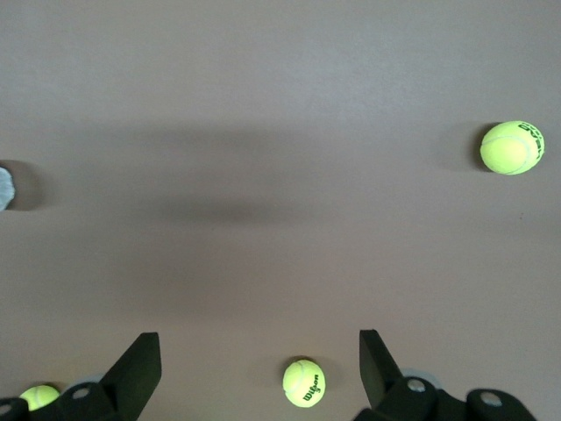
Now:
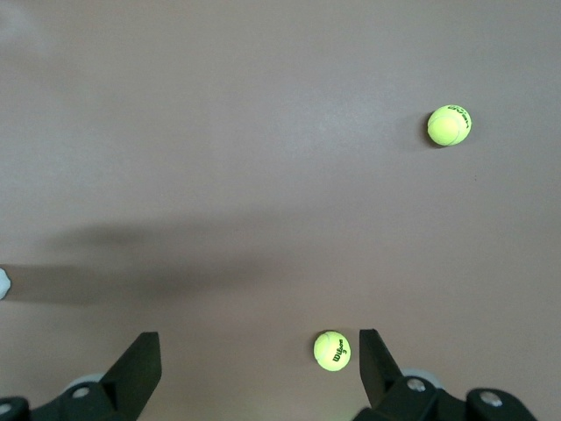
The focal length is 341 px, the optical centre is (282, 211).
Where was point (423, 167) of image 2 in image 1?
[461, 192]
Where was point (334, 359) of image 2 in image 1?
[305, 397]
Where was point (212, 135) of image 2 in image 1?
[195, 103]
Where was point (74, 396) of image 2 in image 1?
on the gripper
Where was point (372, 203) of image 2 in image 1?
[387, 225]
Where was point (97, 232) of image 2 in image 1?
[37, 203]
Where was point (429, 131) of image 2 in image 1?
[482, 150]
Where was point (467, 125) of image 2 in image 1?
[538, 155]
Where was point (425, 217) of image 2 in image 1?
[447, 253]
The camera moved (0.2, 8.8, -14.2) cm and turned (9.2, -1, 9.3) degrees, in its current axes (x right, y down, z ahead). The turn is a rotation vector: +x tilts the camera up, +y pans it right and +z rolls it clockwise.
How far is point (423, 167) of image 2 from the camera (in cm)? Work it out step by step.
In image 1: (461, 192)
Lens distortion: small
Without the rotation = (461, 192) rotated by (-9.2, 1, -9.3) degrees = (467, 217)
Disparity in y = 217 − 167 = 50 px
Pixels from centre = 217 − 211 = 6 px
Depth = (focal length × move down − pixels from centre × move ahead) / disparity = (341 × 8.8 − 6 × (-14.2)) / 50 = (3000.8 − (-85.2)) / 50 = 3086 / 50 = 61.7 cm
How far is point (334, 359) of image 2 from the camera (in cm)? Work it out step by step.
In image 1: (305, 397)
Lens distortion: small
Without the rotation = (305, 397) rotated by (-9.2, 1, -9.3) degrees = (352, 468)
Disparity in y = 468 − 359 = 109 px
Pixels from centre = 468 − 211 = 257 px
Depth = (focal length × move down − pixels from centre × move ahead) / disparity = (341 × 8.8 − 257 × (-14.2)) / 109 = (3000.8 − (-3649.4)) / 109 = 6650.2 / 109 = 61.0 cm
